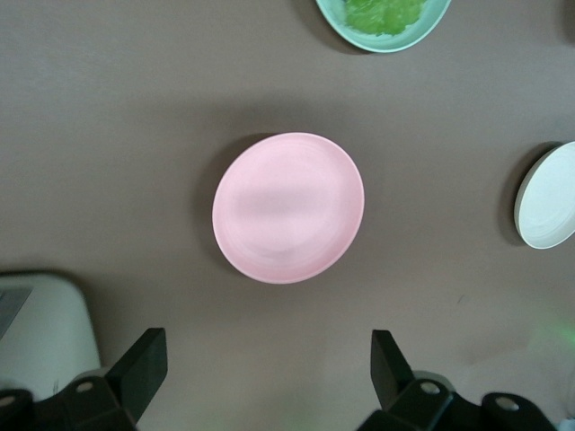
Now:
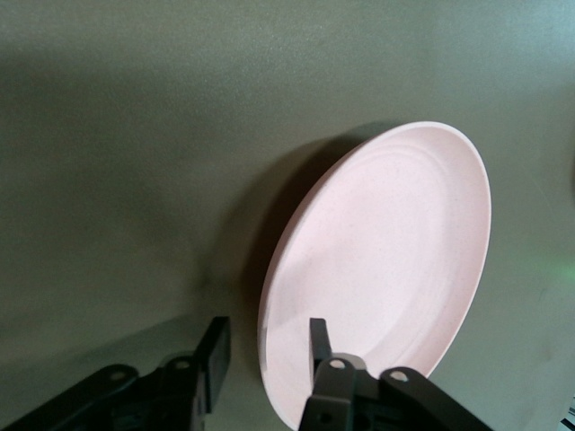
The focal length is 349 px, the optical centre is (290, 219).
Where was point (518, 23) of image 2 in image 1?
[422, 99]
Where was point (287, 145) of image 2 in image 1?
[250, 133]
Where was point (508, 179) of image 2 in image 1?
[415, 193]
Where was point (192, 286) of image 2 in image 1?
[196, 179]
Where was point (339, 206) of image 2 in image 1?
[270, 167]
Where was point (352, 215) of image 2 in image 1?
[278, 174]
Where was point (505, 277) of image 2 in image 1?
[412, 264]
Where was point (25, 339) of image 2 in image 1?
[137, 174]
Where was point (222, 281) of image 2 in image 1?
[209, 182]
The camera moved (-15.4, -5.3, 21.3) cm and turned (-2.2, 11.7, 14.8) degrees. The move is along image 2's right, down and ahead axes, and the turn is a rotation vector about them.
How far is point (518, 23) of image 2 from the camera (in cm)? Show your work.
Match in image 1: (422, 99)
Lens distortion: small
Without the rotation = (422, 99) rotated by (2.2, -11.7, -14.8) degrees = (313, 70)
Parallax in x = 313 - 518 = -205 px
Pixels from centre = 313 - 290 = 23 px
Depth = (focal length · move right - pixels from centre · move ahead) / parallax = (349 · (-15.4) - 23 · 21.3) / (-205) = (-5374.6 - 489.9) / (-205) = -5864.5 / (-205) = 28.6 cm
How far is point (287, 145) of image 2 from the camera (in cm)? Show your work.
Match in image 1: (250, 133)
Lens distortion: small
Without the rotation = (250, 133) rotated by (2.2, -11.7, -14.8) degrees = (151, 137)
Parallax in x = 151 - 287 = -136 px
Pixels from centre = 151 - 290 = -139 px
Depth = (focal length · move right - pixels from centre · move ahead) / parallax = (349 · (-15.4) - (-139) · 21.3) / (-136) = (-5374.6 - (-2960.7)) / (-136) = -2413.9 / (-136) = 17.7 cm
